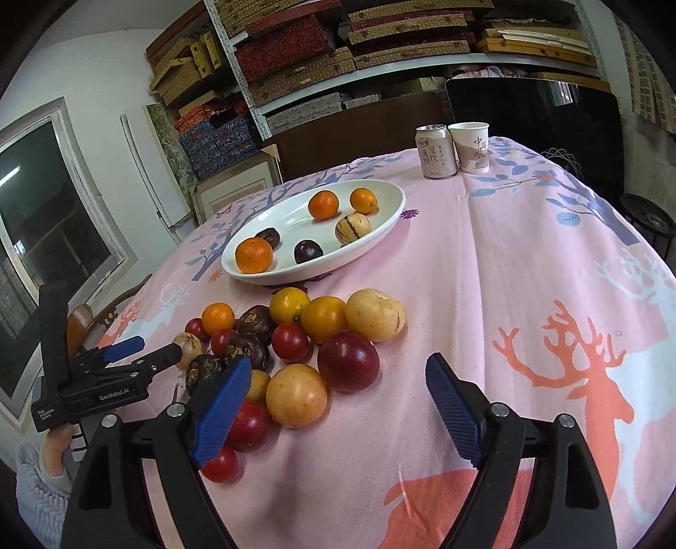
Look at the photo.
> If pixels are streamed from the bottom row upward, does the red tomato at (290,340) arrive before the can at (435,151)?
yes
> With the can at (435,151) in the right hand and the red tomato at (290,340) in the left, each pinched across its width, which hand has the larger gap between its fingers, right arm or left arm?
right arm
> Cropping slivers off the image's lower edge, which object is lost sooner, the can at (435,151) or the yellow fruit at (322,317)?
the yellow fruit
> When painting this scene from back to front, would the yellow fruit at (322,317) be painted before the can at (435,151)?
no
